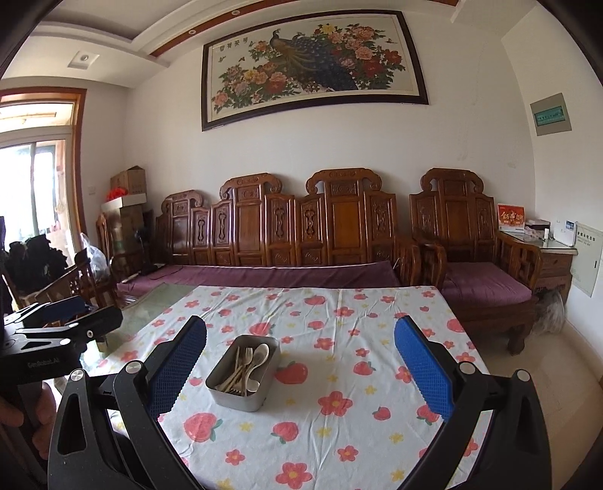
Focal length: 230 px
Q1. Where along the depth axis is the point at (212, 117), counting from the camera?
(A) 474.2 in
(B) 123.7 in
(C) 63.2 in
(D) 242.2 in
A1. (C)

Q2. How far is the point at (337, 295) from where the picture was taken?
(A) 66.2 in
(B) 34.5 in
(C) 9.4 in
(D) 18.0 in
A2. (B)

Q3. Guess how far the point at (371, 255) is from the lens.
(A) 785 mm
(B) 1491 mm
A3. (B)

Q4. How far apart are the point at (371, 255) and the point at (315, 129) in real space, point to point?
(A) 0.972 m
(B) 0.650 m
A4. (A)

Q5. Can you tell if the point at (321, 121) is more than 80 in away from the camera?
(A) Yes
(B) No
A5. (B)

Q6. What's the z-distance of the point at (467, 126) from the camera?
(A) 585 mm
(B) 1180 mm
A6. (B)

